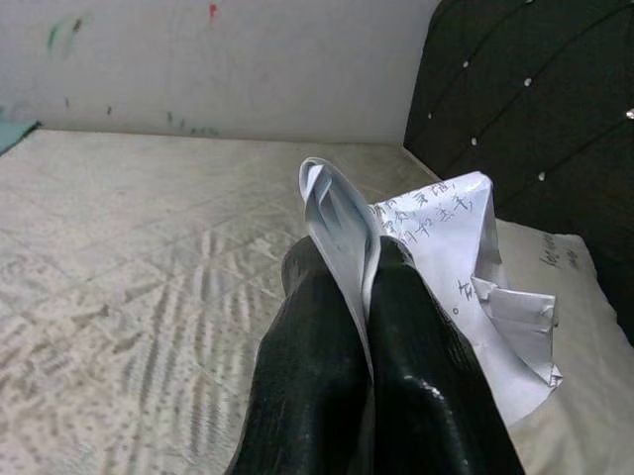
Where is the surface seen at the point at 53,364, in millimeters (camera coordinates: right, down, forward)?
(-357, 178, 556)

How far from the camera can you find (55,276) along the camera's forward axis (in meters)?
0.708

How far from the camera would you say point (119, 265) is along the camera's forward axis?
749 millimetres

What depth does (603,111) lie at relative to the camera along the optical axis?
29.85 inches

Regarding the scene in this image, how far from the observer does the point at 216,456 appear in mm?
473

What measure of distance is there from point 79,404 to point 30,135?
3.406 feet

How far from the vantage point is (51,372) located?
54.5 cm

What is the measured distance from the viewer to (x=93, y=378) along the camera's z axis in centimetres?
54.4

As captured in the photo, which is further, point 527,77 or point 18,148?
point 18,148

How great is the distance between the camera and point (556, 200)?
864 millimetres

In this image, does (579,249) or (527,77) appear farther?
(527,77)

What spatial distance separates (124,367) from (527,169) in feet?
2.980

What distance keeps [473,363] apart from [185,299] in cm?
68.3

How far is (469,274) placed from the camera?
0.121 meters

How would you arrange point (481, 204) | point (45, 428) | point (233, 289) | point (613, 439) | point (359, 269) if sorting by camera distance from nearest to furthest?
point (359, 269) → point (481, 204) → point (613, 439) → point (45, 428) → point (233, 289)

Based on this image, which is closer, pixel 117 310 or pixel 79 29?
pixel 117 310

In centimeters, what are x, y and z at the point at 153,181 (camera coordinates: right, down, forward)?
(-42.2, -13.8, 105.6)

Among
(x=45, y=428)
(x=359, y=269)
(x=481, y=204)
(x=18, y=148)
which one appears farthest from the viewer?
(x=18, y=148)

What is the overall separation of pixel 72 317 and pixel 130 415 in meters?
0.218

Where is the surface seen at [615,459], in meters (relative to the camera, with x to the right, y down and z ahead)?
(0.280, 0.209, 0.380)

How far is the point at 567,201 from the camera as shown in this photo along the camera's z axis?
837 millimetres

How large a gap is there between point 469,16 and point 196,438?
1218mm

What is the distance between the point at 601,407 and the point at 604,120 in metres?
0.576
